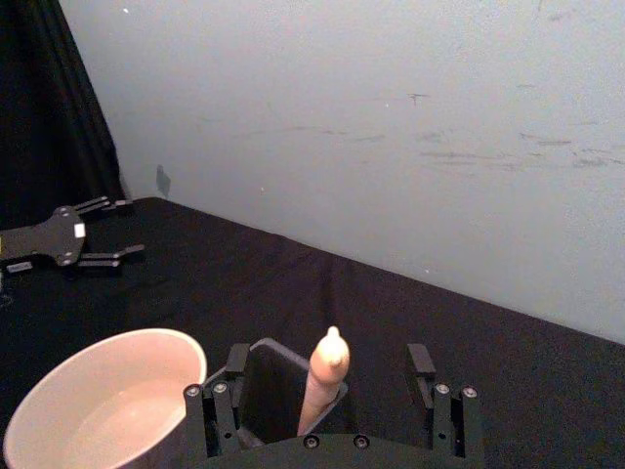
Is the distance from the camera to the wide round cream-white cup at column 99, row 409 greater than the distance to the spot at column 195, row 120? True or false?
False
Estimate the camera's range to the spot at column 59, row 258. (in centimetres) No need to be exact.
~36 cm
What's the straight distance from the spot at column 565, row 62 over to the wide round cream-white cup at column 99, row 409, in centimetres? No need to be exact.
~47 cm
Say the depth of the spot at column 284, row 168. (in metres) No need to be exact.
~0.57 m
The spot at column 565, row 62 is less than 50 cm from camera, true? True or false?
True
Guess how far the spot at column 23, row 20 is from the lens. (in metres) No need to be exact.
~0.81 m
